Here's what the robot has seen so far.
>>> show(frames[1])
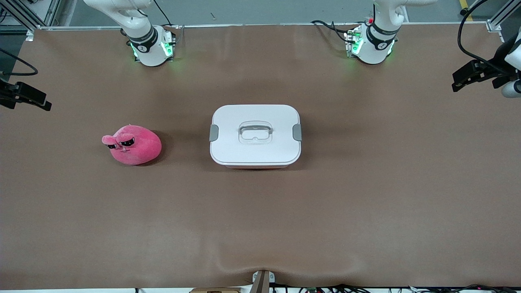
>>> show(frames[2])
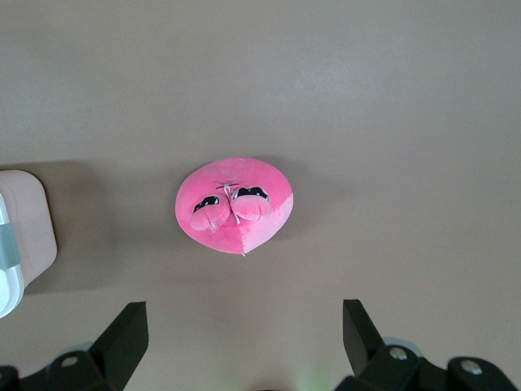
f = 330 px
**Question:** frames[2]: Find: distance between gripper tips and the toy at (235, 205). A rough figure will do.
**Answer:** 11 in

